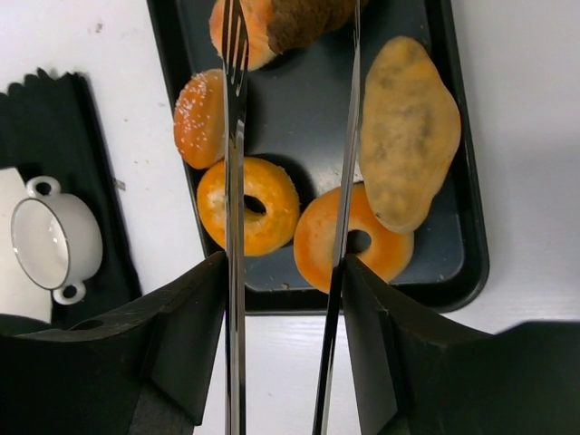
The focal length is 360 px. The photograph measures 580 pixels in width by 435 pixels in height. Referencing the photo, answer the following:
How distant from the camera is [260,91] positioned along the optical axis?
1.018 feet

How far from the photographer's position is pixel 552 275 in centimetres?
24.3

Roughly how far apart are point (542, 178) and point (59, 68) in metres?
0.502

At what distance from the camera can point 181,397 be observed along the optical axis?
92mm

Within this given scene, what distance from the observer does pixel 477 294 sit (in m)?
0.244

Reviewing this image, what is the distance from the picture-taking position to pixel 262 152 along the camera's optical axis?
0.321m

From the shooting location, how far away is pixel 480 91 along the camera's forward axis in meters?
0.241

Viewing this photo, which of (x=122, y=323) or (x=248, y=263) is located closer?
(x=122, y=323)

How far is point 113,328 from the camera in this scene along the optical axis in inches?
2.77

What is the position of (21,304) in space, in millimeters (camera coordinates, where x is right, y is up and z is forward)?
(-406, -132, 515)

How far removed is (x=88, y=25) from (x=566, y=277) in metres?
0.503

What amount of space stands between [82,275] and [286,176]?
11.22 inches

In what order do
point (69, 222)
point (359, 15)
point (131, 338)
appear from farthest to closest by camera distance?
point (69, 222) → point (359, 15) → point (131, 338)

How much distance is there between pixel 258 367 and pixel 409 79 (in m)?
0.305

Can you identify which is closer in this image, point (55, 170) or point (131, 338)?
point (131, 338)

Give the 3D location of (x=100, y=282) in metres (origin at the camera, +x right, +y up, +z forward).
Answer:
(-0.243, -0.083, 0.433)

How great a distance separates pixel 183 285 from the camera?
10.4 centimetres

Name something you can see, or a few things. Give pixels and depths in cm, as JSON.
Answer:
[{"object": "sesame bun", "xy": [199, 118], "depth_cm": 28.1}, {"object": "oblong loaf", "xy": [408, 127], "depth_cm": 22.1}, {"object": "dark brown bun", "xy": [304, 18], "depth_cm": 22.8}]
